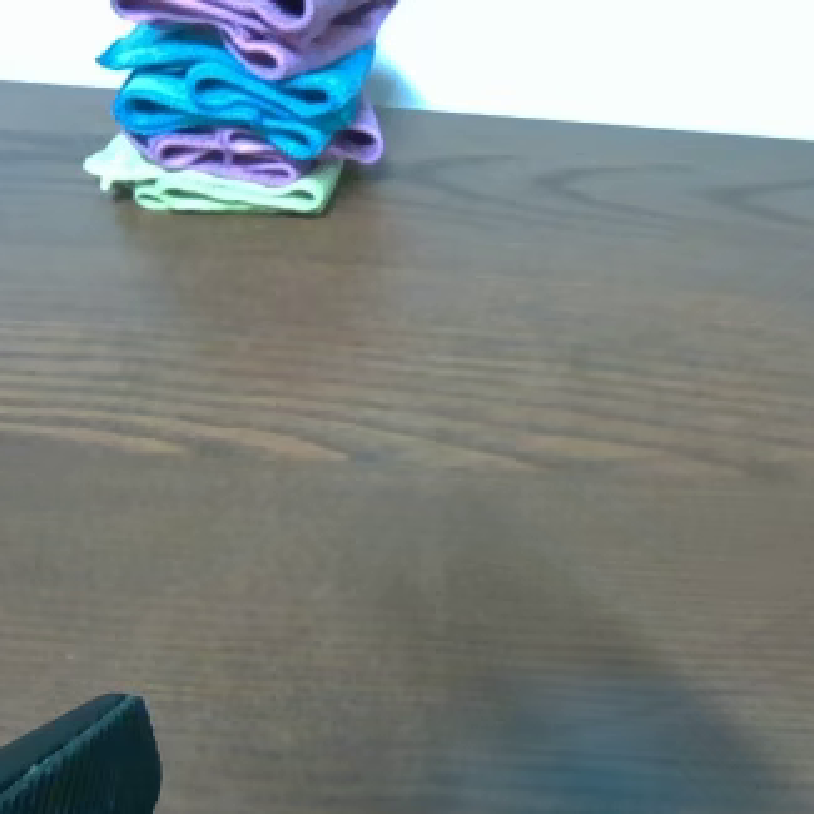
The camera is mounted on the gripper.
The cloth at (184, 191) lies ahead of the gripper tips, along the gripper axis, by 38.3 centimetres.
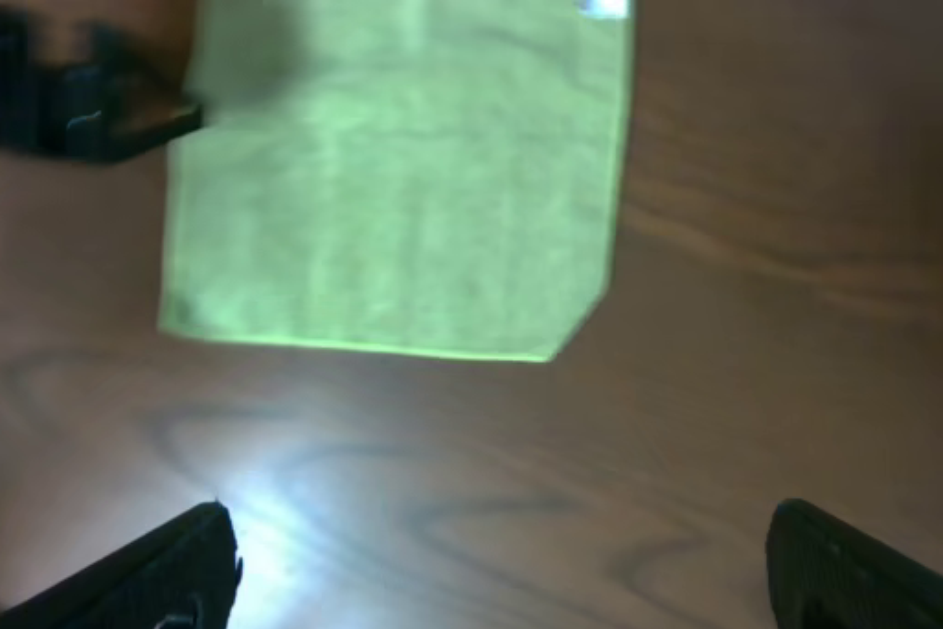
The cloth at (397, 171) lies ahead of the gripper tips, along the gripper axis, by 35.2 centimetres.
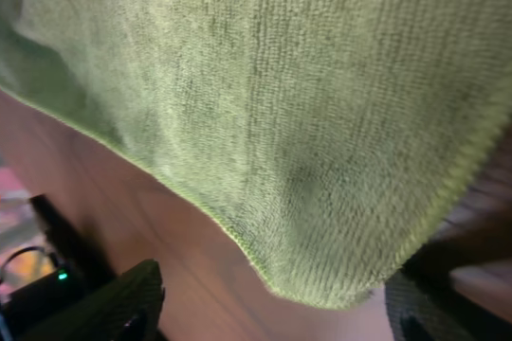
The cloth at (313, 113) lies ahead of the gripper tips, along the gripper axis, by 1.8 centimetres.
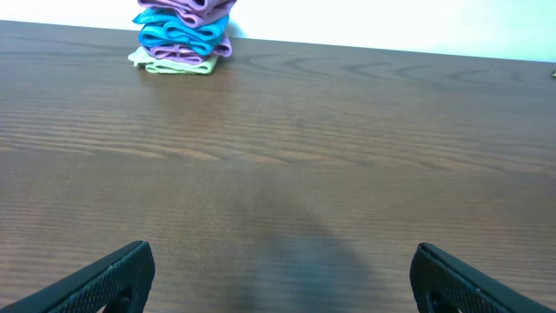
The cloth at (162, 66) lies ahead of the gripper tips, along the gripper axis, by 38.3 centimetres.
